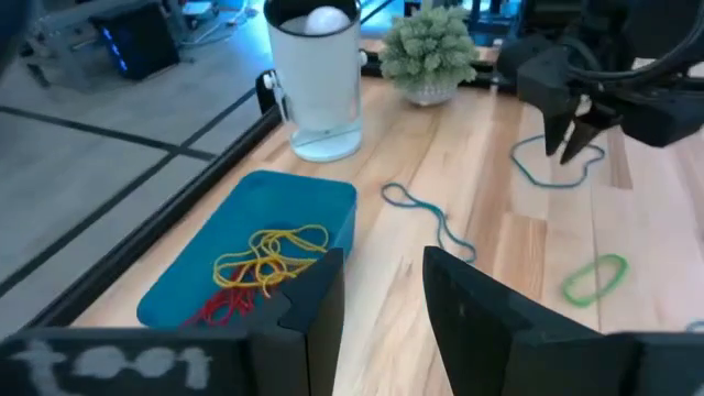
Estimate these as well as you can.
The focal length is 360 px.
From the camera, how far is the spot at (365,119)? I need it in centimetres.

57 cm.

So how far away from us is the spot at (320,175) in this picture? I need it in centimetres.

48 cm.

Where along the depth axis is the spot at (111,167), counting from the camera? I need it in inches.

81 in.

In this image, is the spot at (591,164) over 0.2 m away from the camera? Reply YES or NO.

YES.

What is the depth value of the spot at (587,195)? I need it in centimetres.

41 cm.

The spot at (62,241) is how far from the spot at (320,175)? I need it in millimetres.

1776 mm.

